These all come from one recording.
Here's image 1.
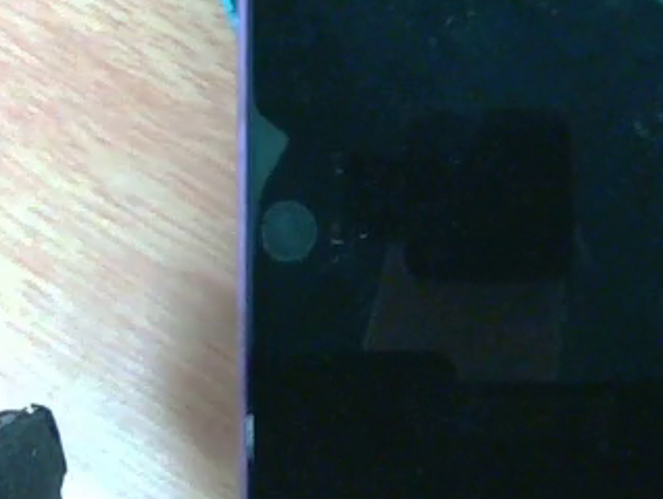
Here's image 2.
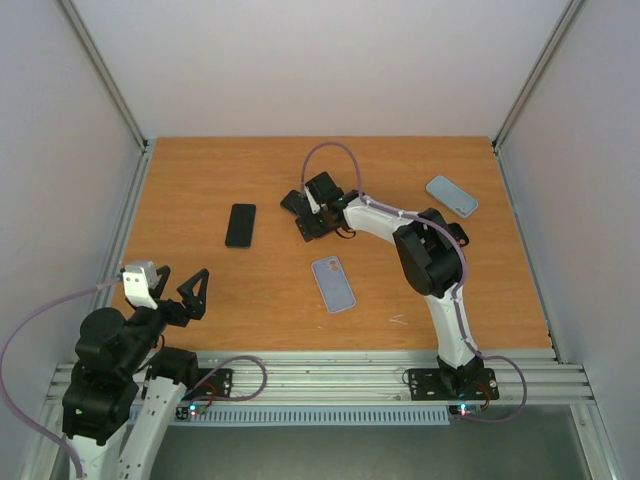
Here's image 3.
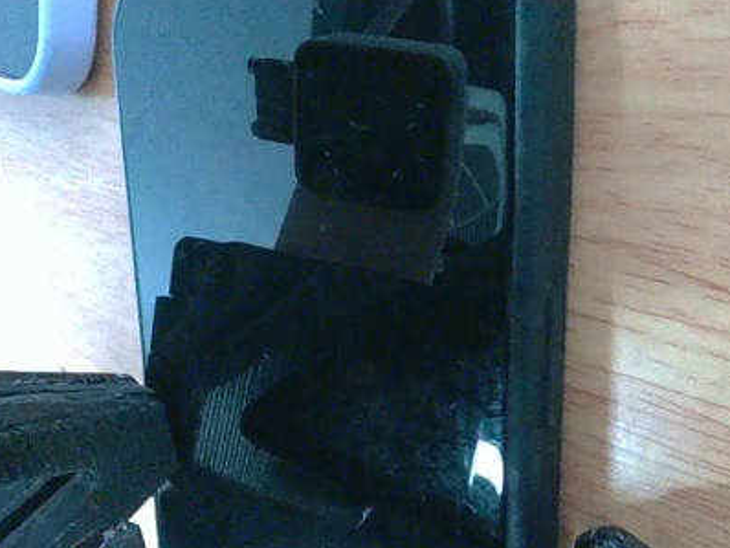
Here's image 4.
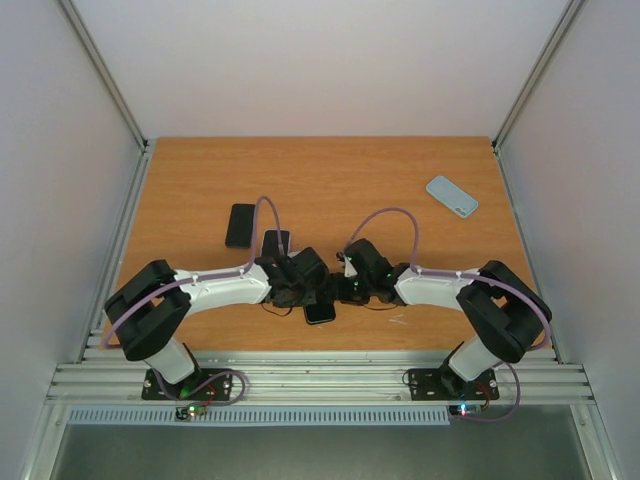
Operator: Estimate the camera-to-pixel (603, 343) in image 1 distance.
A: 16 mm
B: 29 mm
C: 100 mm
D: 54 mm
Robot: C
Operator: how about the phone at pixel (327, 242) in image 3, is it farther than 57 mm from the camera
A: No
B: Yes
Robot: B
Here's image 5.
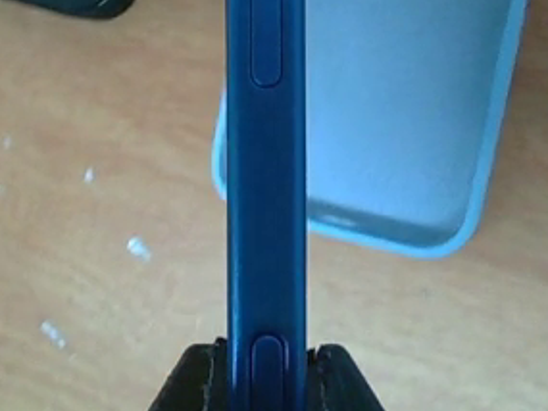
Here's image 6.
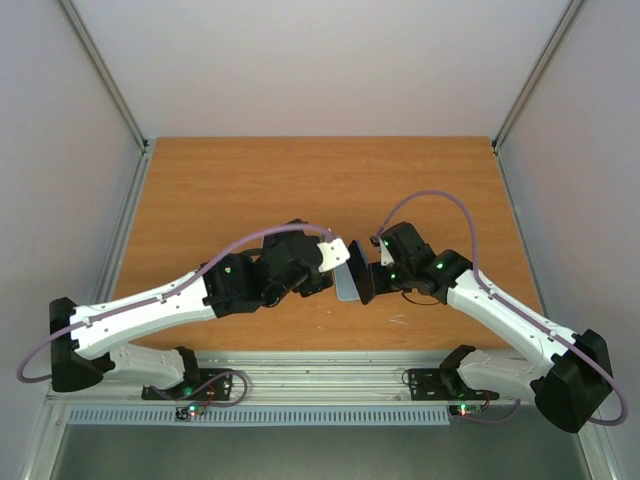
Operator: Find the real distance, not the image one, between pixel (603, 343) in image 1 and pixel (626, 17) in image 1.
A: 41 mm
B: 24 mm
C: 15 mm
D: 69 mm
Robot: A
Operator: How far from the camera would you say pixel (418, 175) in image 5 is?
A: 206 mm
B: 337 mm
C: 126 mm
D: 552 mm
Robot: A
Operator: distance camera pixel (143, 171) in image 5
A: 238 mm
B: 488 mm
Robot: A
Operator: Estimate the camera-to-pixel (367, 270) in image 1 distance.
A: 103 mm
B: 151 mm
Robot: A
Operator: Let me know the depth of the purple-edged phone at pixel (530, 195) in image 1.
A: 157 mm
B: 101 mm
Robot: B
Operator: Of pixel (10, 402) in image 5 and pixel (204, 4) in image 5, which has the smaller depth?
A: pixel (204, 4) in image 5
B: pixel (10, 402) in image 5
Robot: A
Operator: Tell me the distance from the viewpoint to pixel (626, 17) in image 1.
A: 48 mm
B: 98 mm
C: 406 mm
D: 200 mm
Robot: B
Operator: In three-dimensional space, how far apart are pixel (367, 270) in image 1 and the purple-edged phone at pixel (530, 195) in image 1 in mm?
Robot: 22 mm
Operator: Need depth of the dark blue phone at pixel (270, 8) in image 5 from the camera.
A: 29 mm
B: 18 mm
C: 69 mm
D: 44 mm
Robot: C
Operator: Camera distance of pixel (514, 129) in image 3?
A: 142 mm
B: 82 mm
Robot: B
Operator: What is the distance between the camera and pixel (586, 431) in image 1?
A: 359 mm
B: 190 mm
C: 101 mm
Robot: C
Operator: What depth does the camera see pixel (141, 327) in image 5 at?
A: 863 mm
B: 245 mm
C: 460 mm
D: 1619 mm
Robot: B
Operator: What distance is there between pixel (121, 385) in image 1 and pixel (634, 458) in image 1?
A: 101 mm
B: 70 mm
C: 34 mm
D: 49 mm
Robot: B
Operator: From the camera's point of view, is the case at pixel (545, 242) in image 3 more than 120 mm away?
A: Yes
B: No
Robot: B
